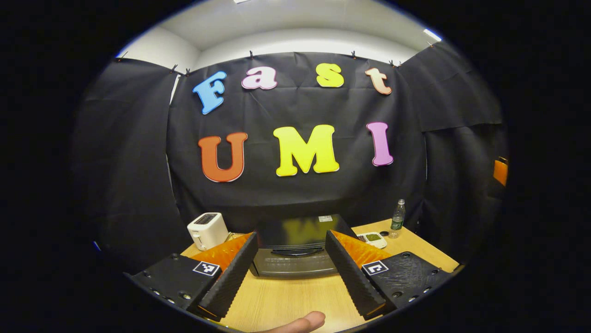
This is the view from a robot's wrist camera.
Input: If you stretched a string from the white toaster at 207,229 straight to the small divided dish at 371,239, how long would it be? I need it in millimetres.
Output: Best guess: 679 millimetres.
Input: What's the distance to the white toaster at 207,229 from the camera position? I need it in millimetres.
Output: About 471 millimetres.
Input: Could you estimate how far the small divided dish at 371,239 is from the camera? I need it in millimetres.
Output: About 496 millimetres from the camera.
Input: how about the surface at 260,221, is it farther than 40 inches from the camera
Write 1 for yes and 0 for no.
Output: 0
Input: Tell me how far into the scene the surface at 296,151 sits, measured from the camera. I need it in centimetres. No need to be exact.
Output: It's about 75 centimetres away.
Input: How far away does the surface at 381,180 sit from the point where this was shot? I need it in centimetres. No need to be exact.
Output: Around 74 centimetres.
